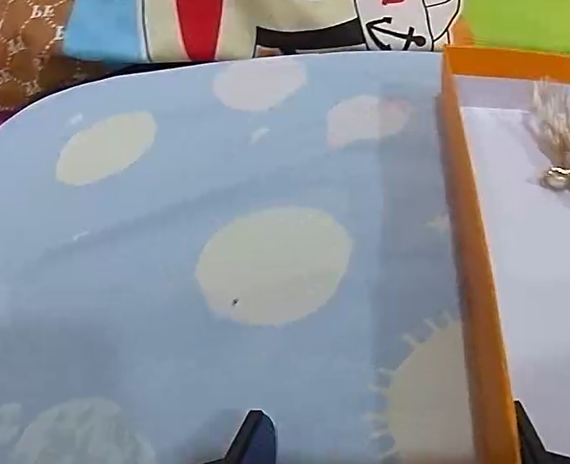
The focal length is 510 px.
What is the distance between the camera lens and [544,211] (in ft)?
0.539

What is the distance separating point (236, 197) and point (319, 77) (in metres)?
0.091

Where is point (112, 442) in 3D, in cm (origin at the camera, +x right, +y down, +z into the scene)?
(-5.1, 5.6, 12.7)

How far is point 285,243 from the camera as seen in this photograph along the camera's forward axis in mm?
169

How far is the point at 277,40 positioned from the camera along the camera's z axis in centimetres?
29.7

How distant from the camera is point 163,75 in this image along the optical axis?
271 millimetres

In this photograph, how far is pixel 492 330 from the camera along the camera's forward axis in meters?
0.116

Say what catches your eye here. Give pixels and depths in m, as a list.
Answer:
- light blue dotted cushion [183, 278]: 0.165 m

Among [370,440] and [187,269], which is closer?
[370,440]

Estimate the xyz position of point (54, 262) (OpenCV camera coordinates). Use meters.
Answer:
(-0.089, 0.010, 0.180)

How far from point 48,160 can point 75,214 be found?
0.053m

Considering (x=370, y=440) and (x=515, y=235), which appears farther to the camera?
(x=515, y=235)

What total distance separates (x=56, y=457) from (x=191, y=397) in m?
0.046

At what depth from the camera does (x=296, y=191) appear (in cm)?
18.7

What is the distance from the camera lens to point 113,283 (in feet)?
0.550

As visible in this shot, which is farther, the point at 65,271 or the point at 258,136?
the point at 258,136

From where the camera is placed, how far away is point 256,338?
0.145m

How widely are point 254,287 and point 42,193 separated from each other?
0.121m
